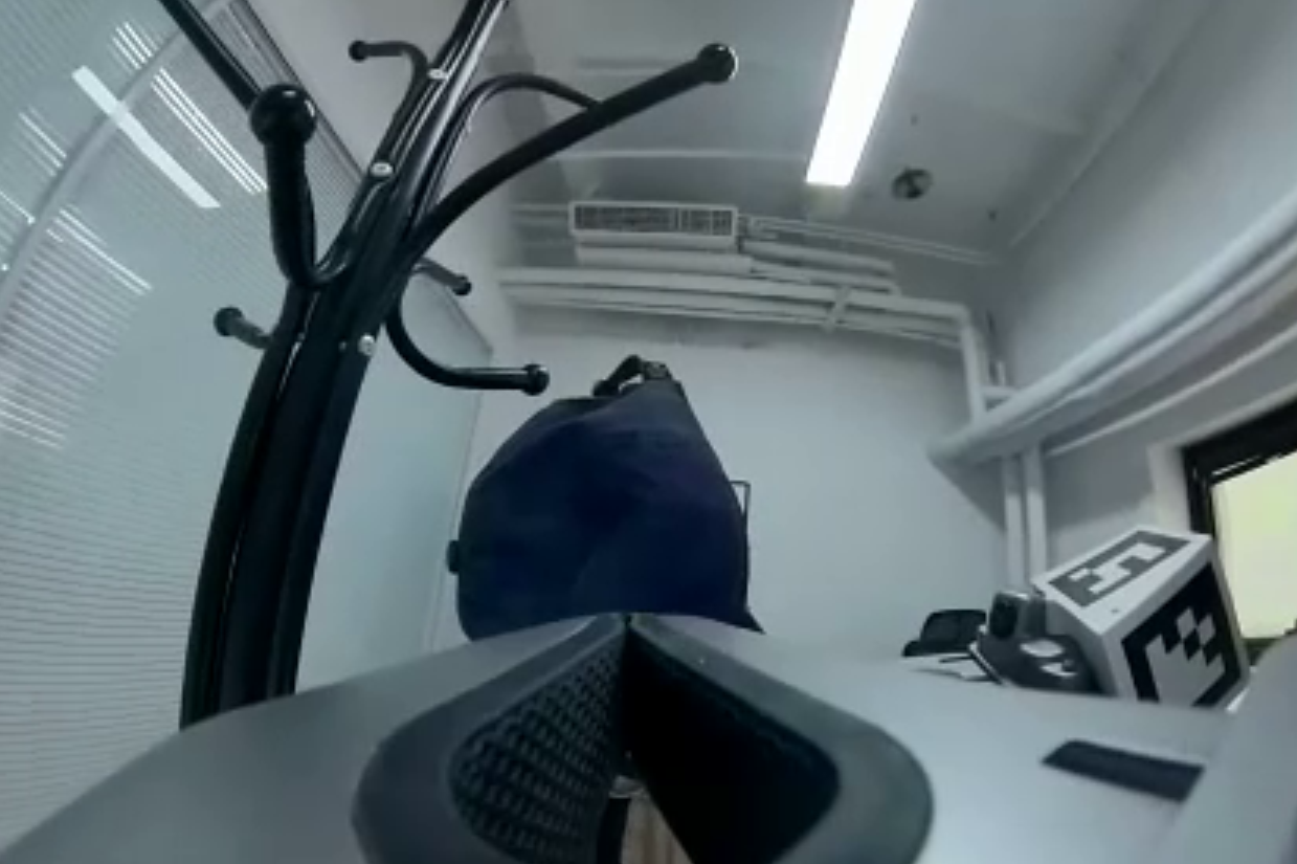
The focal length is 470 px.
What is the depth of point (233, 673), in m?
0.14
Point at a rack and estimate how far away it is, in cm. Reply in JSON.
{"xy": [309, 406], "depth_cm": 18.4}
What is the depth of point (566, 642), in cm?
9.2
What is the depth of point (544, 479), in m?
0.17
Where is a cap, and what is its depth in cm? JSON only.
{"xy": [604, 507], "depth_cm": 16.2}
